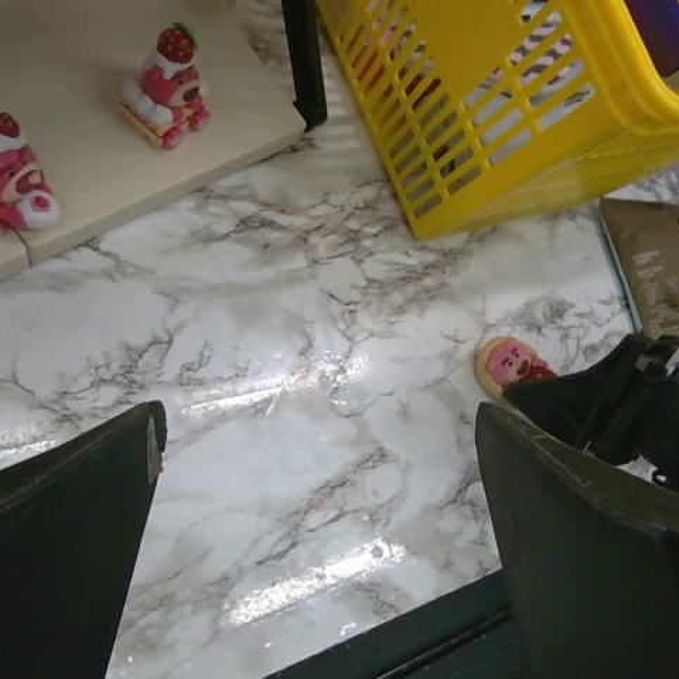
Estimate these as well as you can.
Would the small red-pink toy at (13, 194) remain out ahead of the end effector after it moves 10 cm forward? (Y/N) Y
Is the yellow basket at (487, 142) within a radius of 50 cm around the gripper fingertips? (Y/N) Y
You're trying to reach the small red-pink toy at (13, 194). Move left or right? left
